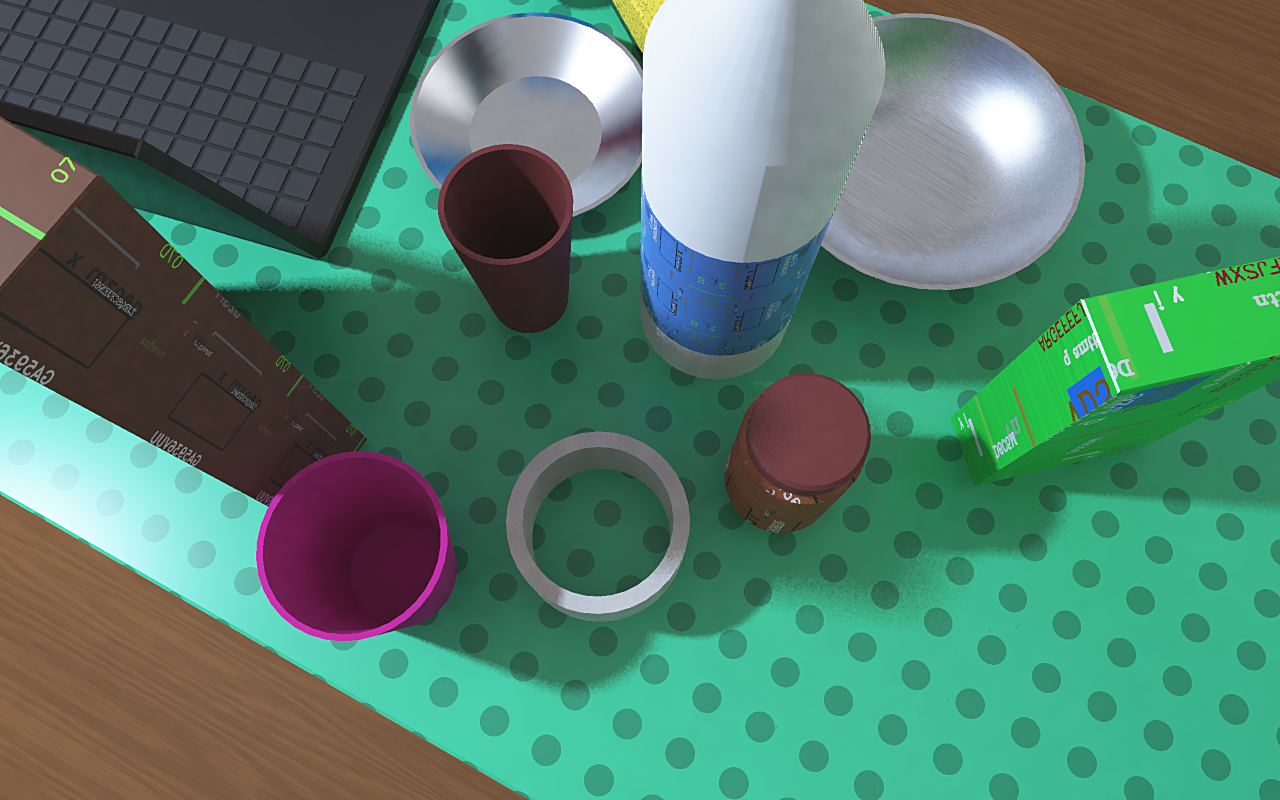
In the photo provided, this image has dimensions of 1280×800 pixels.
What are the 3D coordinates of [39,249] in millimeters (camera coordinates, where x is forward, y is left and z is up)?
(268, 167, 42)

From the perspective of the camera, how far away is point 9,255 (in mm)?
266

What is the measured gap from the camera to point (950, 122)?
60.4 centimetres

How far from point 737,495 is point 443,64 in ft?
1.062

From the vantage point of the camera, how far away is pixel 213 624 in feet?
4.642

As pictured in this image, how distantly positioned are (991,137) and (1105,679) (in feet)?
1.058

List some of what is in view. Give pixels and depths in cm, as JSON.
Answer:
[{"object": "jar", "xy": [796, 452], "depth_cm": 43.7}]

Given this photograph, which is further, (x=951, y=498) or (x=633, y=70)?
(x=633, y=70)

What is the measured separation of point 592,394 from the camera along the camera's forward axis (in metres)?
0.556

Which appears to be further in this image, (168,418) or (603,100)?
(603,100)

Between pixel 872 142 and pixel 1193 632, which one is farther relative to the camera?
pixel 872 142

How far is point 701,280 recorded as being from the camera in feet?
1.431

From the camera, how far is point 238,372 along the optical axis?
391 millimetres

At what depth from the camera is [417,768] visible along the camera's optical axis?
135.7 cm

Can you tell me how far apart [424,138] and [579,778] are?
1.233 feet

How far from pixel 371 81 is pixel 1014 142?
15.70 inches

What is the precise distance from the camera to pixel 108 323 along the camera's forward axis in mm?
308

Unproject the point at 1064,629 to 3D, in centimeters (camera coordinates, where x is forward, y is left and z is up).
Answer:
(51.7, -22.8, -12.3)
